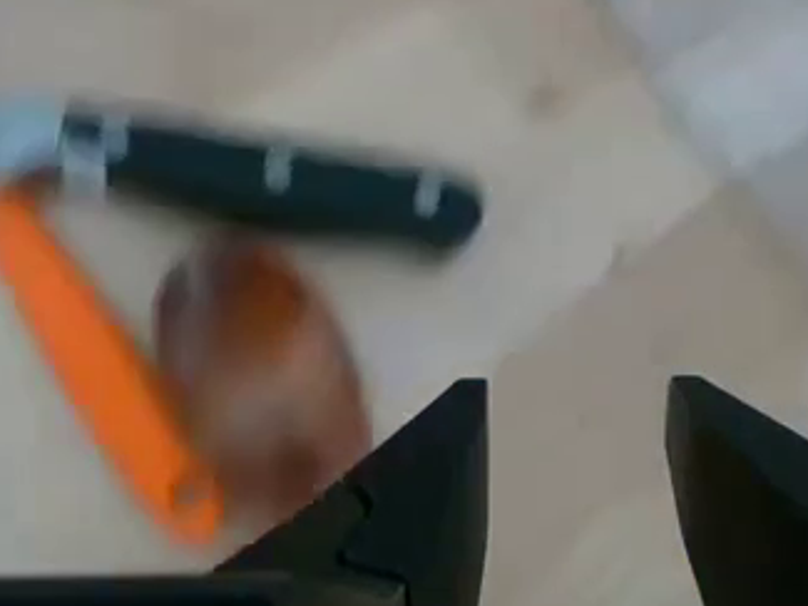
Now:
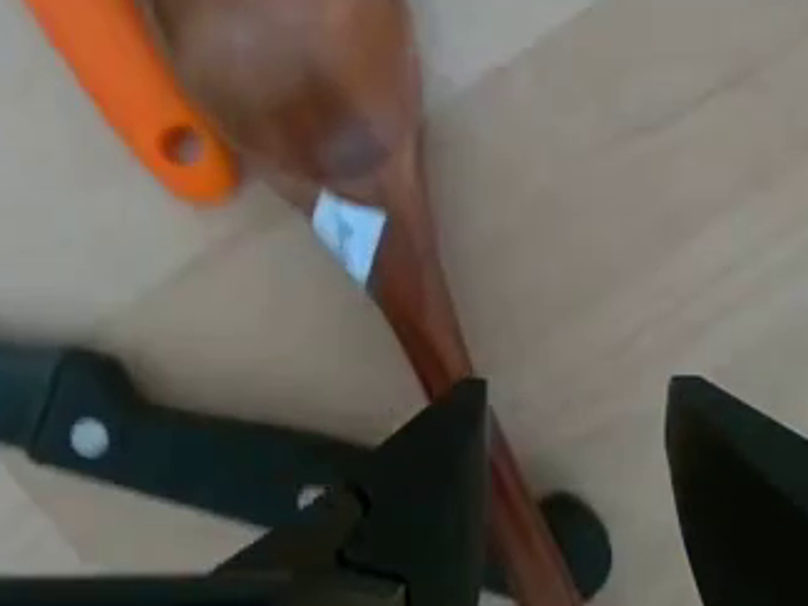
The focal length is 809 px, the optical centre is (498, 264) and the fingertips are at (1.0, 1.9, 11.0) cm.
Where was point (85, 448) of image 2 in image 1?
out of view
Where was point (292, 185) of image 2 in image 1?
[273, 514]
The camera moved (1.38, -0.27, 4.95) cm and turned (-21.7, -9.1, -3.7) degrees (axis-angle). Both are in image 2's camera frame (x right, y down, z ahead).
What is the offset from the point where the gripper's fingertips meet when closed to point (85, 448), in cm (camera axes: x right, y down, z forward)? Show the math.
Match in image 1: out of view, so can't triangulate
Depth ≈ 13.6 cm
Right of the camera = (x − centre x) × depth / focal length = (85 − 498) × 13.6 / 809 = -6.9 cm
Down from the camera = (y − centre y) × depth / focal length = (448 − 264) × 13.6 / 809 = 3.1 cm
Offset = (right, down, depth) − fingertips = (-6.9, 3.1, 13.6) − (1.0, 1.9, 11.0) = (-7.9, 1.2, 2.6) cm
Would the fingertips close on that exact spot? no
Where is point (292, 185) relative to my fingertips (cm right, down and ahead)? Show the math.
Match in image 1: (273, 514)
Lens distortion: small
With the camera's turn undone = (273, 514) rotated by (21.7, 9.1, 3.7) degrees = (409, 187)
Disparity in x = 409 − 292 = 117 px
Pixels from centre = 409 − 498 = -89 px
Depth = (focal length × move right − pixels from centre × move ahead) / disparity = (809 × 1.38 − (-89) × 4.95) / 117 = (1116.42 − (-440.55)) / 117 = 1556.97 / 117 = 13.3 cm
Right of the camera = (x − centre x) × depth / focal length = (292 − 498) × 13.3 / 809 = -3.4 cm
Down from the camera = (y − centre y) × depth / focal length = (185 − 264) × 13.3 / 809 = -1.3 cm
Offset = (right, down, depth) − fingertips = (-3.4, -1.3, 13.3) − (1.0, 1.9, 11.0) = (-4.4, -3.2, 2.3) cm
Would the fingertips close on that exact spot? no
